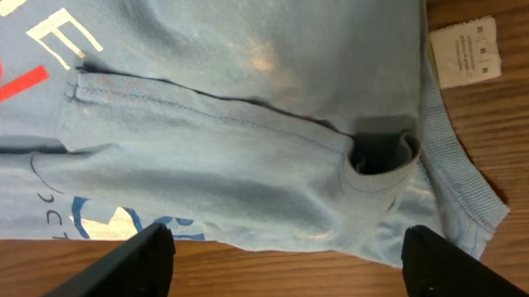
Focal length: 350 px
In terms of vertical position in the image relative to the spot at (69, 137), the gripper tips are further down.
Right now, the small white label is 103 millimetres from the gripper tips.
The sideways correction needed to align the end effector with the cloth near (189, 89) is 45 millimetres to the left.
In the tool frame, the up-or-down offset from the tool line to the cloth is 15 millimetres up.
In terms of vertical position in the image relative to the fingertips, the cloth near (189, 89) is further up.
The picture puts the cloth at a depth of 161 millimetres.
